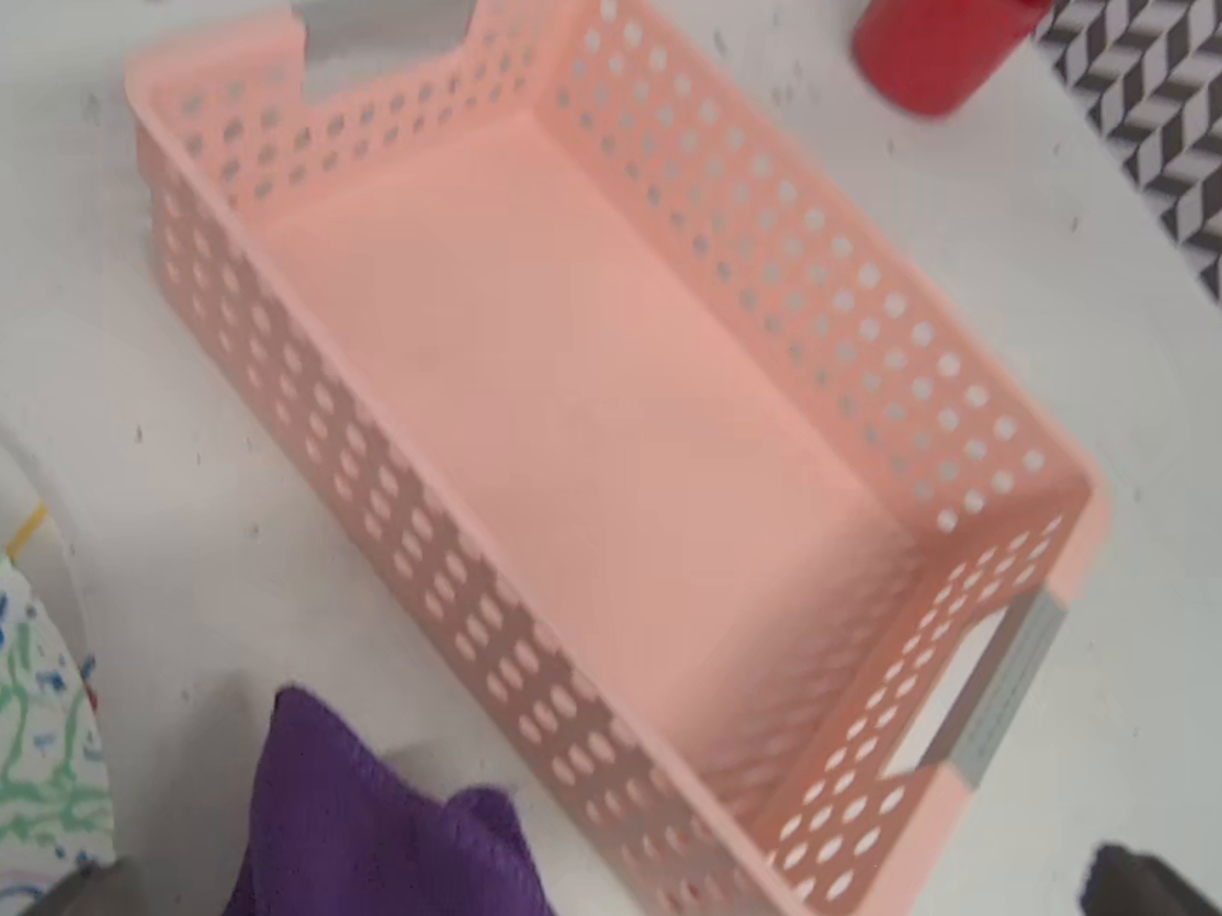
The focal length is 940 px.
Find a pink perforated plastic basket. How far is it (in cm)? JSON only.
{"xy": [704, 486], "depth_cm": 37.5}
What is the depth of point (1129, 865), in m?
0.09
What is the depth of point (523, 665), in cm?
25.3
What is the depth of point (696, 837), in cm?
23.2
